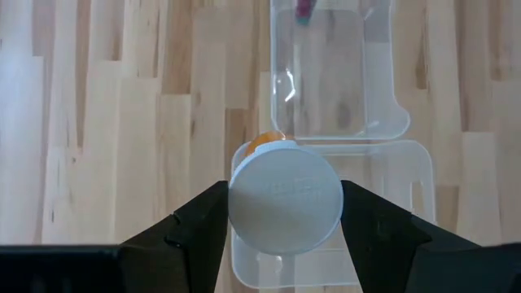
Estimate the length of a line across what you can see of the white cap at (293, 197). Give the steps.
Physical size ≈ 4.2 cm
Opposite edges: (229, 197), (342, 197)
Size in the image = 342 − 229 = 113 px
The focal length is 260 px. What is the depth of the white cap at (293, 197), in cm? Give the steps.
Distance = focal length × physical size / size in the image = 260 × 4.2 / 113 = 9.7 cm
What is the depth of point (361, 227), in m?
0.084
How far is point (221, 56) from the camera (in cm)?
34.2
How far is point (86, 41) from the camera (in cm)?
33.9
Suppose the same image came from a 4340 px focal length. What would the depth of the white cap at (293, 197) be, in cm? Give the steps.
Distance = focal length × physical size / size in the image = 4340 × 4.2 / 113 = 161.3 cm
